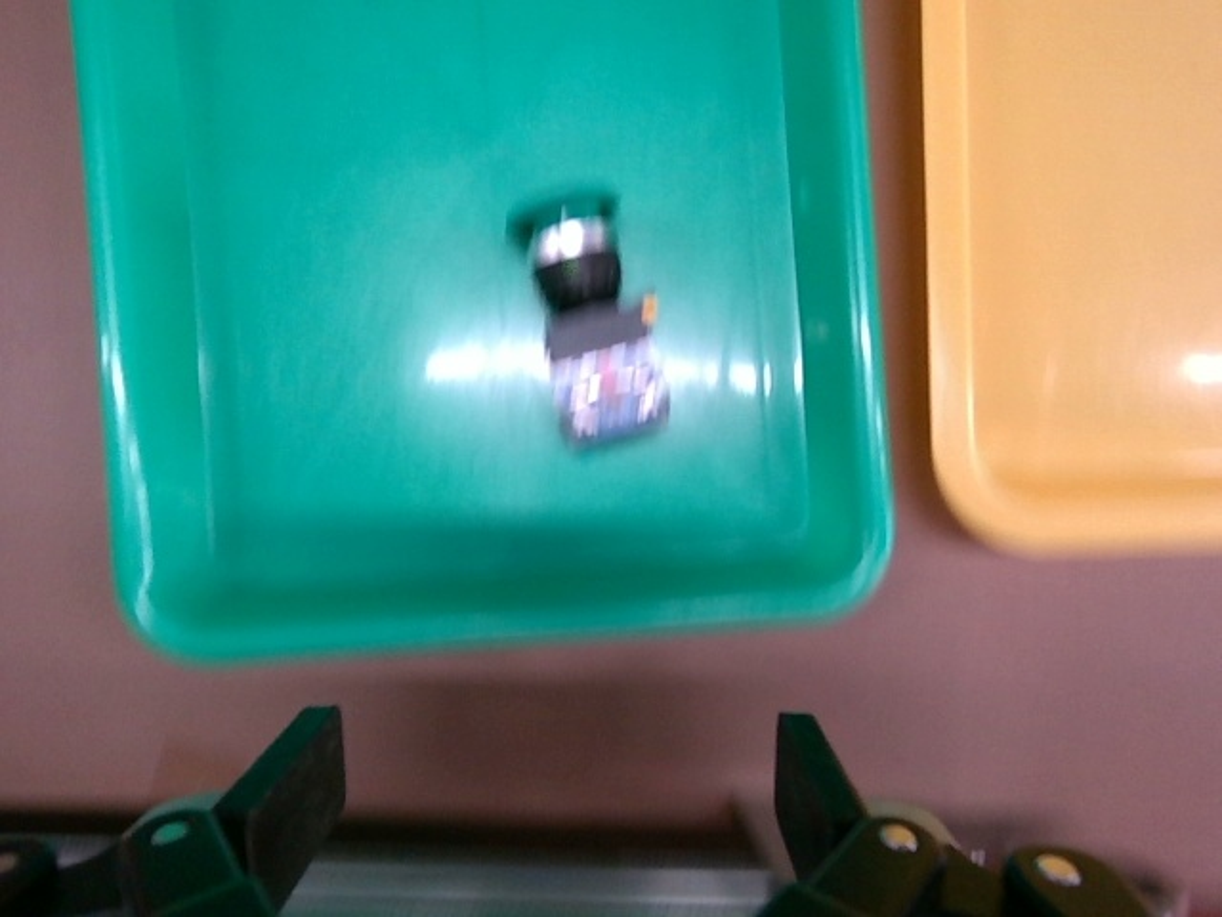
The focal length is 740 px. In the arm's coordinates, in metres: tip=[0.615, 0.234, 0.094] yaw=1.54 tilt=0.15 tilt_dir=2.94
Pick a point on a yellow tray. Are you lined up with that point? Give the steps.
Yellow tray: at (1075, 113)
Where the gripper would land: (575, 638)
Error right in the picture: about 0.184 m
Error up in the picture: about 0.187 m
Picture right, in the arm's axes = (cos(yaw), sin(yaw)) = (cos(1.54), sin(1.54)) = (0.031, 1.000)
Picture up, in the arm's axes = (-sin(yaw), cos(yaw)) = (-1.000, 0.031)
Move = error right * picture right + error up * picture up = 0.184 * (0.031, 1.000) + 0.187 * (-1.000, 0.031) = (-0.181, 0.190) m
New position = tip + move = (0.615, 0.234) + (-0.181, 0.190) = (0.434, 0.424) m
Distance to move = sqrt((-0.181)^2 + 0.190^2) = 0.262 m
Lined up (within 0.02 m)? 0.262 >= 0.02, so no
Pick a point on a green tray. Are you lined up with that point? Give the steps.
Green tray: at (346, 476)
Where the gripper would land: (575, 638)
Error right in the picture: about -0.080 m
Error up in the picture: about 0.059 m
Picture right, in the arm's axes = (cos(yaw), sin(yaw)) = (cos(1.54), sin(1.54)) = (0.031, 1.000)
Picture up, in the arm's axes = (-sin(yaw), cos(yaw)) = (-1.000, 0.031)
Move = error right * picture right + error up * picture up = -0.080 * (0.031, 1.000) + 0.059 * (-1.000, 0.031) = (-0.061, -0.078) m
New position = tip + move = (0.615, 0.234) + (-0.061, -0.078) = (0.554, 0.156) m
Distance to move = sqrt((-0.061)^2 + (-0.078)^2) = 0.099 m
Lined up (within 0.02 m)? 0.099 >= 0.02, so no
